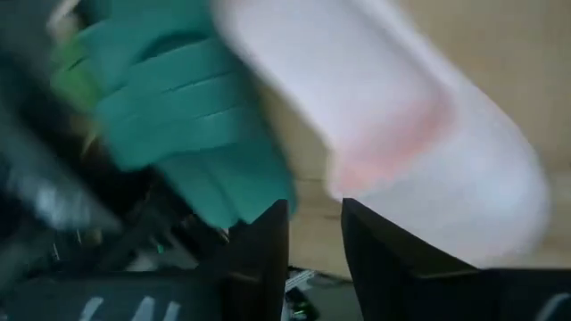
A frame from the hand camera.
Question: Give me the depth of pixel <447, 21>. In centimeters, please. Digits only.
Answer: 28.2

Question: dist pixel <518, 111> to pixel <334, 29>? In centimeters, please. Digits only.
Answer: 23.8

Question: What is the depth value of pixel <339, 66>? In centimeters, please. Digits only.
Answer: 21.1

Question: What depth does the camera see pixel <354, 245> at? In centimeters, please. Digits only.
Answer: 9.0

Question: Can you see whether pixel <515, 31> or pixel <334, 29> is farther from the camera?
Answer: pixel <515, 31>

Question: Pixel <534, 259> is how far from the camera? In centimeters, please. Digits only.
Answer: 40.6

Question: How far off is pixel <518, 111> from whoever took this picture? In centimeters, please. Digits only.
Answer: 30.2

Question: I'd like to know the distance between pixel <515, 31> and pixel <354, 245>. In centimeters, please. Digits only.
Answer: 29.3

